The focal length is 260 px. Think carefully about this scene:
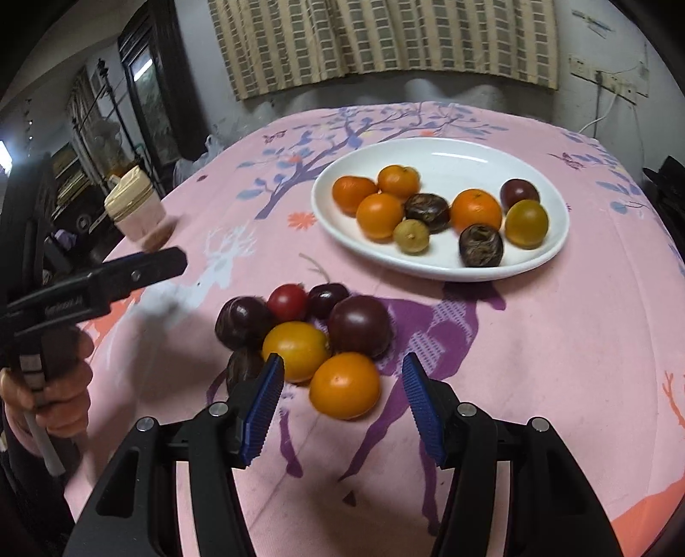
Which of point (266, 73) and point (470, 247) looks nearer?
point (470, 247)

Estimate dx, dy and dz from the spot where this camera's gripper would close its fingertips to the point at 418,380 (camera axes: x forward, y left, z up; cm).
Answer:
(-3.3, -2.8, 0.2)

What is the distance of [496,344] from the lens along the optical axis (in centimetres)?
14.6

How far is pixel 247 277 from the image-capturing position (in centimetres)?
23.2

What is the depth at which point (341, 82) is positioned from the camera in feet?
2.845

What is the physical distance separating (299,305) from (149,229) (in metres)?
0.298

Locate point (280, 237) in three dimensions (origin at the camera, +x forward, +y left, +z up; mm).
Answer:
(258, 65, 55)

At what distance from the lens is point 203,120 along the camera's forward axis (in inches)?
48.75

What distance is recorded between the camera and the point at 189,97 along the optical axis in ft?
3.353

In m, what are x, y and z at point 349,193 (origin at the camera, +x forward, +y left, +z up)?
(0.226, -0.004, 0.089)

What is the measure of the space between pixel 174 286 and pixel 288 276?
14.4 cm

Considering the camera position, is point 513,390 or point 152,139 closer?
point 513,390

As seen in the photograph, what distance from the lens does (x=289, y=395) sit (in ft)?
0.510

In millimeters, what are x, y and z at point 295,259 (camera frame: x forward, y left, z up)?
(233, 44, 29)

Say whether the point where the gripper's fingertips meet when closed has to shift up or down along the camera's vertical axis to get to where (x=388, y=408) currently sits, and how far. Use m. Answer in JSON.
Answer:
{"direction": "down", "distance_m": 0.030}

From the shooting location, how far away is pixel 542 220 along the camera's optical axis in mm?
159

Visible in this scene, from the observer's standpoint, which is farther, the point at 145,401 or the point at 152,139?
the point at 152,139

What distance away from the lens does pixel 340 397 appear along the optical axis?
0.123m

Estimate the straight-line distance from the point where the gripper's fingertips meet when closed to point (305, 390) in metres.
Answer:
0.045

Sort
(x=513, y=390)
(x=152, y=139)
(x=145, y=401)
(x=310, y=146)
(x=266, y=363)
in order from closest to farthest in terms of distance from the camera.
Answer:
(x=266, y=363), (x=513, y=390), (x=145, y=401), (x=310, y=146), (x=152, y=139)

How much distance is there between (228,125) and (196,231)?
1.388 meters

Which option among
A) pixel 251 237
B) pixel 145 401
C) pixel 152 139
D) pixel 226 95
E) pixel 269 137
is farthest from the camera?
pixel 152 139

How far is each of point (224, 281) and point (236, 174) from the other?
28.6cm

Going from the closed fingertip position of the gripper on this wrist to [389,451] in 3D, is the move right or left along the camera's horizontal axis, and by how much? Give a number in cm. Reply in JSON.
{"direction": "right", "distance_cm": 2.3}

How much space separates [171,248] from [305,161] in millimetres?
313

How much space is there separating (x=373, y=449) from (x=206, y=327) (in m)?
0.166

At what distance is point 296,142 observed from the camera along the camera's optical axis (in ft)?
1.492
